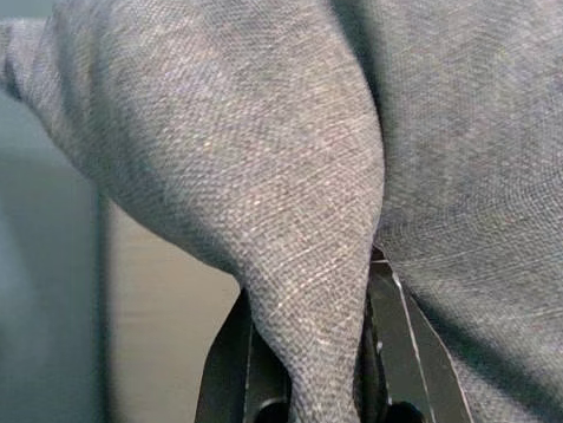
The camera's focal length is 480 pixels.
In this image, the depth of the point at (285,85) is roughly 85 mm.
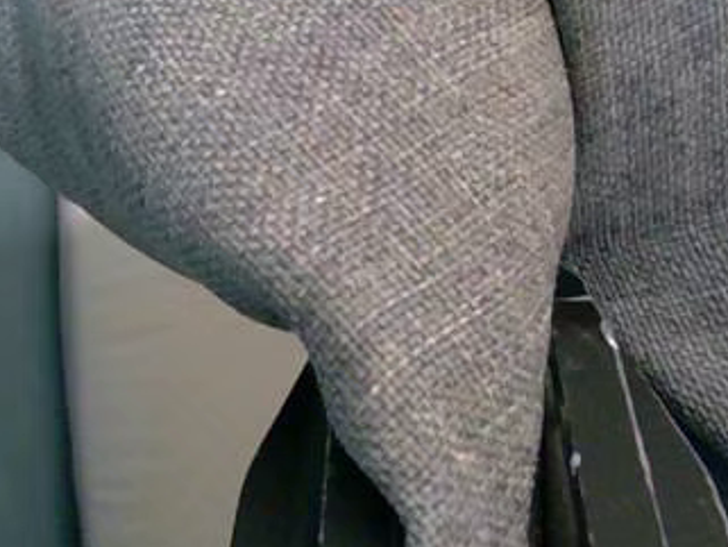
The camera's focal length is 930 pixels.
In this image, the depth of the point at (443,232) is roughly 69 mm.
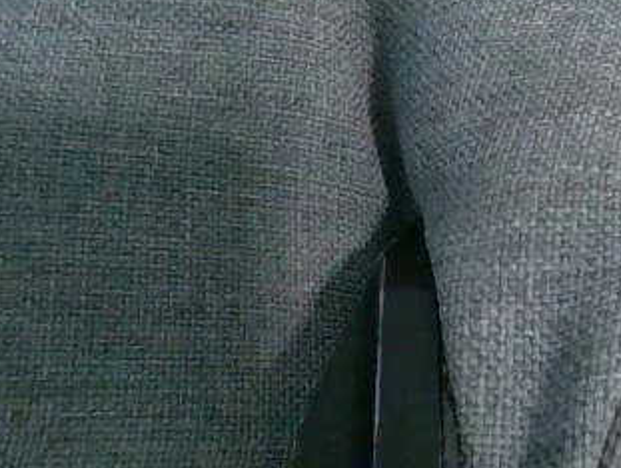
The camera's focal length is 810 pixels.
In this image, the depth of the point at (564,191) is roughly 76 mm.
